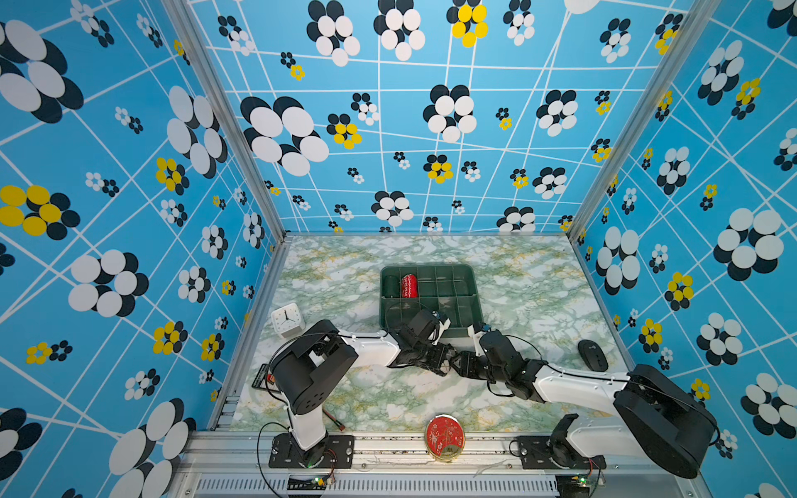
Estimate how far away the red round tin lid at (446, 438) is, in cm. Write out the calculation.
Endpoints: (426, 438), (465, 438)
Real size ≈ 9.7 cm
Apparent size = 465 - 426 = 39 px
Focal length ≈ 310 px
Depth = focal length × real size / apparent size = 310 × 9.7 / 39 = 77.1 cm
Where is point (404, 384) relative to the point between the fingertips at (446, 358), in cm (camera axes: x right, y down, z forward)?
-12.1, 6.3, -3.7
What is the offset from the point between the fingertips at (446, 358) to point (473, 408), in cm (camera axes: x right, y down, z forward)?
6.5, 11.0, -7.5
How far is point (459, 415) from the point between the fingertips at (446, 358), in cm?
15.3
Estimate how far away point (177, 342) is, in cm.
73.1
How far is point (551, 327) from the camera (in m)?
0.973
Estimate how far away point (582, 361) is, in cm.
89.4
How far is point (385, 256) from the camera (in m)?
1.161
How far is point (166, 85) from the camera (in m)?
0.681
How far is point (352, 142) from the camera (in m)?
0.973
